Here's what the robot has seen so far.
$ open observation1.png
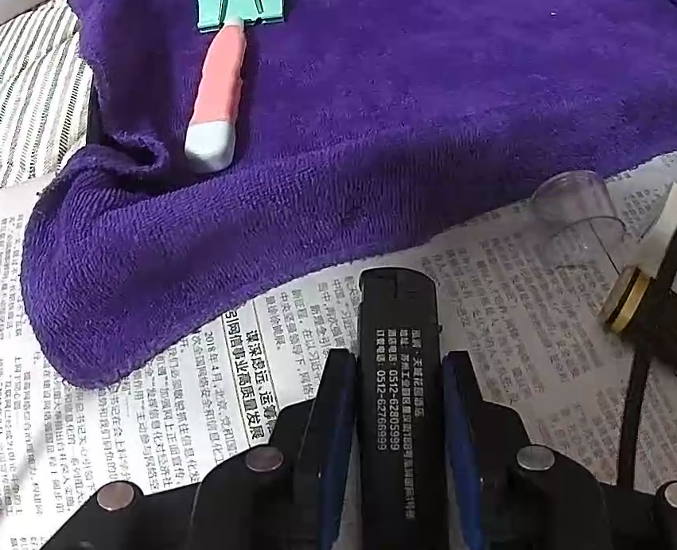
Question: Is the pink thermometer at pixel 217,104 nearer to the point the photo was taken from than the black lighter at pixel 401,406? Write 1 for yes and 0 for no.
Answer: 0

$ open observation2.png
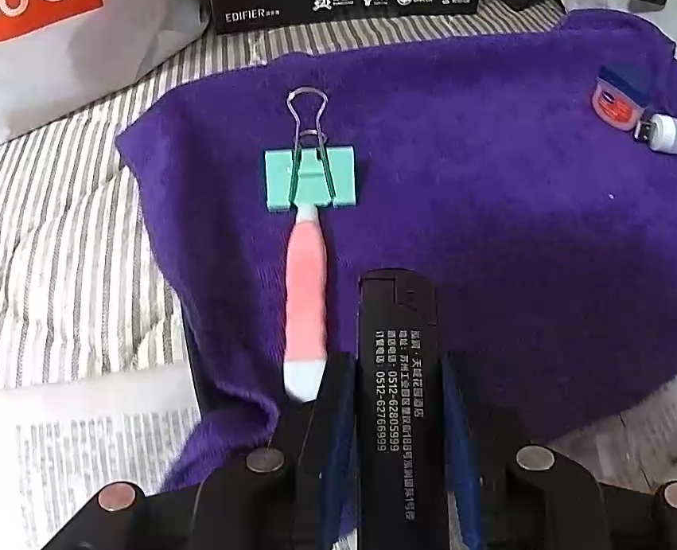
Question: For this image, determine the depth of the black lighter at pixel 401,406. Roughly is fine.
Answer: 109 mm

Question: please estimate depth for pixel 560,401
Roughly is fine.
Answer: 174 mm

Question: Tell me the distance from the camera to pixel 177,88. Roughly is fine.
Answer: 231 mm

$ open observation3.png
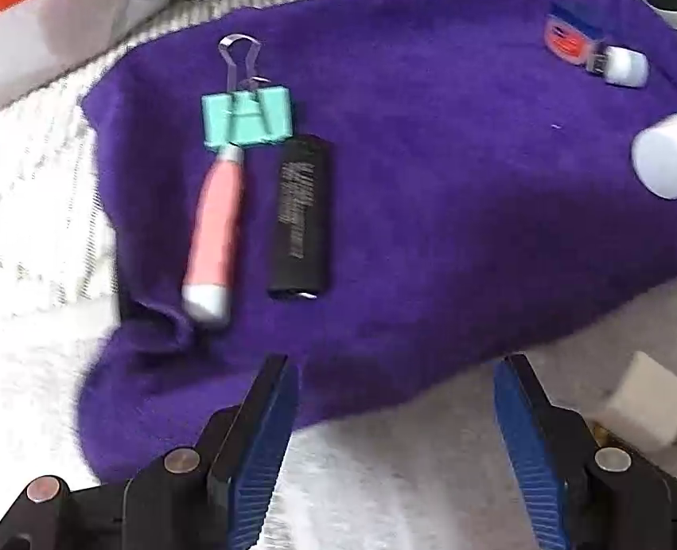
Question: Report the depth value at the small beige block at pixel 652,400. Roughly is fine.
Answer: 137 mm

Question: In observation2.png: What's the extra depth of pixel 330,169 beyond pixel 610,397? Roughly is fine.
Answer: 48 mm

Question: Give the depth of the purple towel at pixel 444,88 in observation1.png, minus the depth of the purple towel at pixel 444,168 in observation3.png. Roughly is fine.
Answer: -40 mm

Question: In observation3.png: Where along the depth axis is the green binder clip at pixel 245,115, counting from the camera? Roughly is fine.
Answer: 226 mm

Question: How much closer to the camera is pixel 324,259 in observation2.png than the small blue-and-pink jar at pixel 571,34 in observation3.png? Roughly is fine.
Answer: 40 mm

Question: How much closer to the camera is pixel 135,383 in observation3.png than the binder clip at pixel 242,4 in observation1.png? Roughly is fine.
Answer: 60 mm

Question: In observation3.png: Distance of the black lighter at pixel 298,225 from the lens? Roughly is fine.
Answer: 195 mm

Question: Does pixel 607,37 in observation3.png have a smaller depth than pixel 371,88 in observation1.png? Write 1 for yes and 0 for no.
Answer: 0

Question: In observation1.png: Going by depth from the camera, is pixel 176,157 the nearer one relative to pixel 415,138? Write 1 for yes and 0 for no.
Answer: 0

